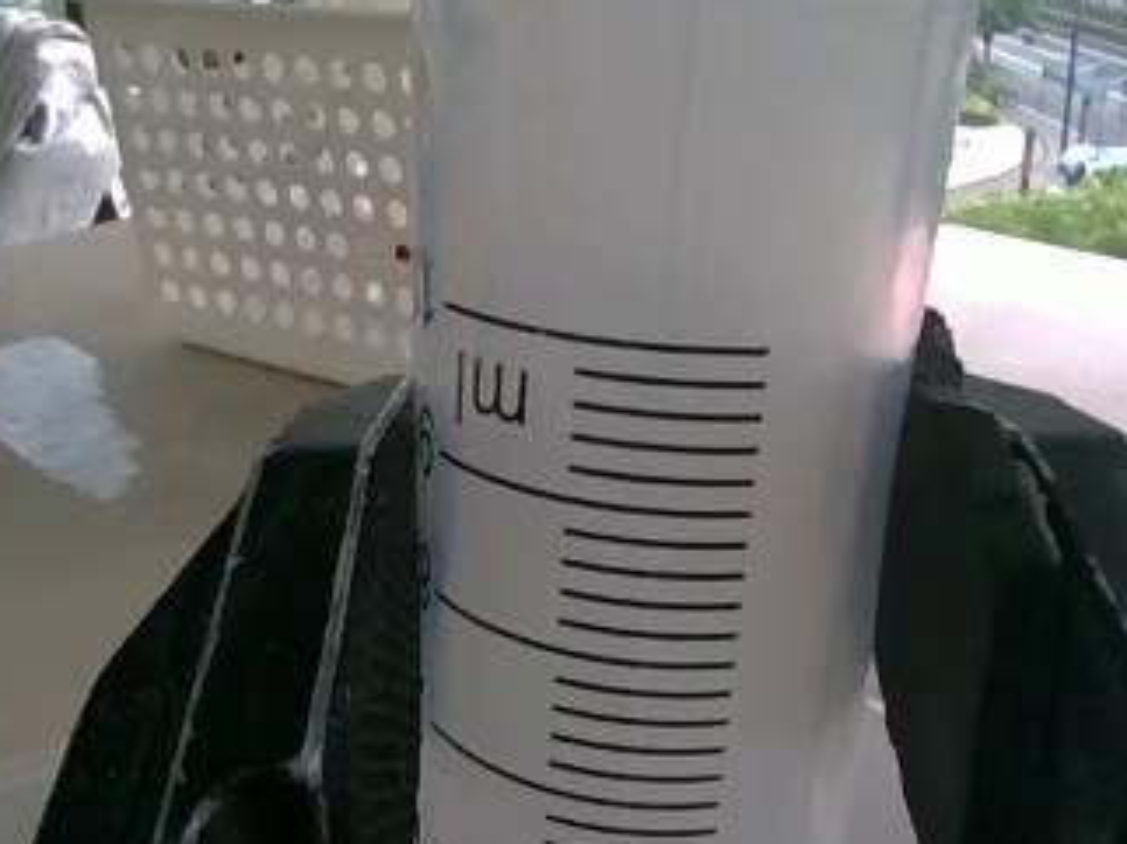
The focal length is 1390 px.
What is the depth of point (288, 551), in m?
0.076
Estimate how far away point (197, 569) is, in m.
0.074
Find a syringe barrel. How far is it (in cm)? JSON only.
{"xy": [694, 85], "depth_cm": 7.9}
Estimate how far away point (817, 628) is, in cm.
9.1
